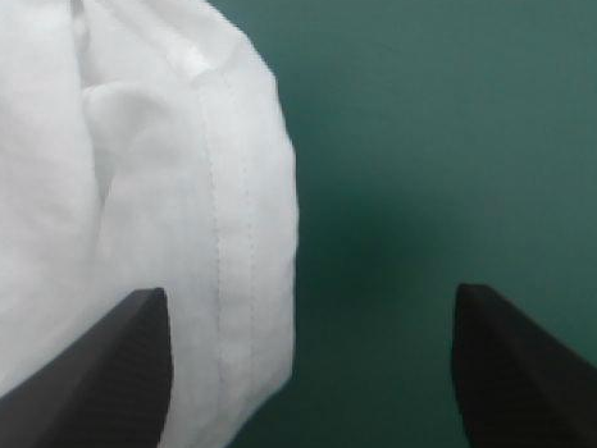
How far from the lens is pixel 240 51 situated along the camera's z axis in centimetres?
14.0

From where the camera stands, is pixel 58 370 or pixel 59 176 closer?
pixel 58 370

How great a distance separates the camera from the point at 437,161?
0.529 ft

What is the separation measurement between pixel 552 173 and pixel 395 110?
4.4cm

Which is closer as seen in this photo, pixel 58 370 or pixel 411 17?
pixel 58 370

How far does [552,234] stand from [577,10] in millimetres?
57

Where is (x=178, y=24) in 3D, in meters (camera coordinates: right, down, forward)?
(-0.027, -0.045, 0.141)

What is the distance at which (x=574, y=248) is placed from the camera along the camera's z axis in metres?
0.167

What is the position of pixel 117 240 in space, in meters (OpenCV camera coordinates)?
(-0.039, 0.003, 0.138)

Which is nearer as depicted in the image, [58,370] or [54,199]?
[58,370]

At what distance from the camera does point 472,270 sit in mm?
166

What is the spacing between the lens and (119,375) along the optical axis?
0.096m

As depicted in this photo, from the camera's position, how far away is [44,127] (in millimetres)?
142

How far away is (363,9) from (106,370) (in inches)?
4.16

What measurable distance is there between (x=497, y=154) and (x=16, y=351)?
0.127m

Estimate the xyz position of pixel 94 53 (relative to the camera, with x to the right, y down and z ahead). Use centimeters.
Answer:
(-4.7, -3.9, 14.3)

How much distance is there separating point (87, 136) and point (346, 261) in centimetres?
7.1

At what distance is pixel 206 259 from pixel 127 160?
2.8cm

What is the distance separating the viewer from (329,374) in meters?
0.170

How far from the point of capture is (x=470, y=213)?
16.4 centimetres

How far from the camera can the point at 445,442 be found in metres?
0.175
